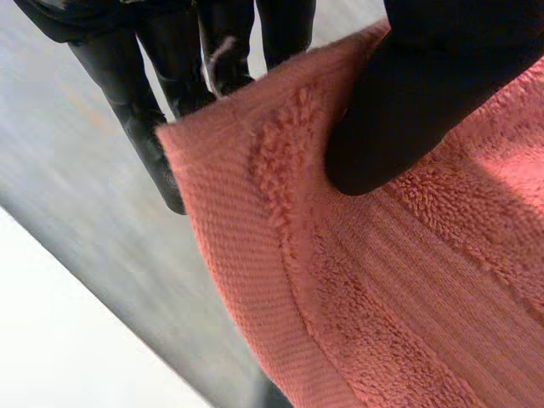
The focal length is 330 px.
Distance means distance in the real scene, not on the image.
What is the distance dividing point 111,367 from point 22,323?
15.3cm

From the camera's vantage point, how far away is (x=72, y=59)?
21.70 inches

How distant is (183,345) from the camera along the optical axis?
1.982 ft

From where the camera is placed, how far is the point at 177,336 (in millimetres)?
602

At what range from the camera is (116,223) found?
22.84 inches

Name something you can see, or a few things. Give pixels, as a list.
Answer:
- orange towel (383, 290)

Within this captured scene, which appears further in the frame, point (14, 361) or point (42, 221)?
point (42, 221)

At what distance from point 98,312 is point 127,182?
0.760 ft

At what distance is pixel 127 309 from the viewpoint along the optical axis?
0.593 m

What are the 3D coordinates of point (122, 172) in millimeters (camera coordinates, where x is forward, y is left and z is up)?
(571, 258, 60)

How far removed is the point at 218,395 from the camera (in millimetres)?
615

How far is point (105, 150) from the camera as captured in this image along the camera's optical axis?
0.567 meters

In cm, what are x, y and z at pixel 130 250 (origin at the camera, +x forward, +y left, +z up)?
(58.5, 25.1, -7.7)

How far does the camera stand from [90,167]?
1.869ft

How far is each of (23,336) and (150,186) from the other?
299mm

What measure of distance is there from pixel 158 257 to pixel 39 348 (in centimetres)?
22.1

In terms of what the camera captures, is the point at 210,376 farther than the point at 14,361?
Yes
